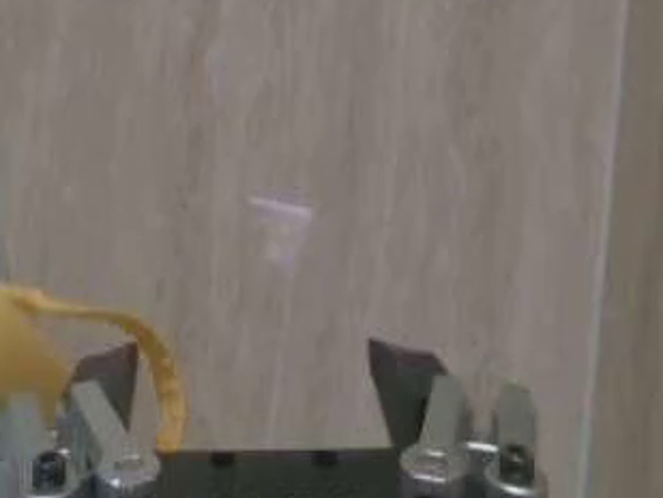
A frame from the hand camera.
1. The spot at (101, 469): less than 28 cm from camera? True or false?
true
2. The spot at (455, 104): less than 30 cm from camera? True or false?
false
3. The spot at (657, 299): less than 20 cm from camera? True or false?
false
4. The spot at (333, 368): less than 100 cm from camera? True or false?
true
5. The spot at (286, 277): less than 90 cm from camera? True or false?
true
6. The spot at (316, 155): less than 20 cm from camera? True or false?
false
